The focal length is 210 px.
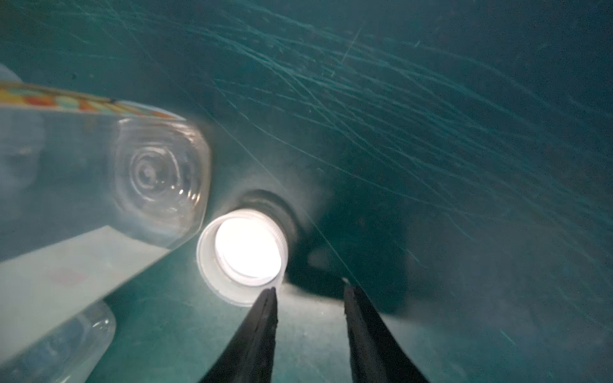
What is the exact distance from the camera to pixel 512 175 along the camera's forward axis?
0.280 ft

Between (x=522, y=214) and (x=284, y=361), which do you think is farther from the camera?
(x=284, y=361)

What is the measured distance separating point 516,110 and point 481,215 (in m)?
0.040

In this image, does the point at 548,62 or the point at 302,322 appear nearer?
the point at 548,62

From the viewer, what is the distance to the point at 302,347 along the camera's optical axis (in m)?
0.111

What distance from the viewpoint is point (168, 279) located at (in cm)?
11.8

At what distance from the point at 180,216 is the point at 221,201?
0.076 ft

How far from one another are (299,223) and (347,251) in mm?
25

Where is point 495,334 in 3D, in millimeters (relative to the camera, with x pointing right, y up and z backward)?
(84, -65, -95)

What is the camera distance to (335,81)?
90mm

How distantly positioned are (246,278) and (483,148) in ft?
0.389

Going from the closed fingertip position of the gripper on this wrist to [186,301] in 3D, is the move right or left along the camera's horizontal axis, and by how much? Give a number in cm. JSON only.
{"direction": "left", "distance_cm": 6.7}

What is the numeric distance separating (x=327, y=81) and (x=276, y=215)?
0.061m

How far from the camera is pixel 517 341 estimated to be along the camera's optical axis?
0.309 feet

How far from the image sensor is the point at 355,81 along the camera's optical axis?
0.291ft

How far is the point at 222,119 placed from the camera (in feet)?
0.326

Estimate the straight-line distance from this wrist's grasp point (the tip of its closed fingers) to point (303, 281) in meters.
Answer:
0.011

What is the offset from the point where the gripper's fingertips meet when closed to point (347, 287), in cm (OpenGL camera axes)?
(1.8, 0.4, -0.4)

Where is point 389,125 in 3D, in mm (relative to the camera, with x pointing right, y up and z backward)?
(34, 21, -89)

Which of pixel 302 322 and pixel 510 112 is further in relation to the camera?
pixel 302 322

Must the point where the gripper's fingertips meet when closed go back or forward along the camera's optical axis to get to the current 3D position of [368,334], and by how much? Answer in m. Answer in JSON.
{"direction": "back", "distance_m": 0.027}

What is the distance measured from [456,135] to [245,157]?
3.53 inches

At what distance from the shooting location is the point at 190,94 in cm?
10.0

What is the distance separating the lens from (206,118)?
100 millimetres

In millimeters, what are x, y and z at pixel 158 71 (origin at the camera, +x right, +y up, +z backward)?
(-70, 47, -100)
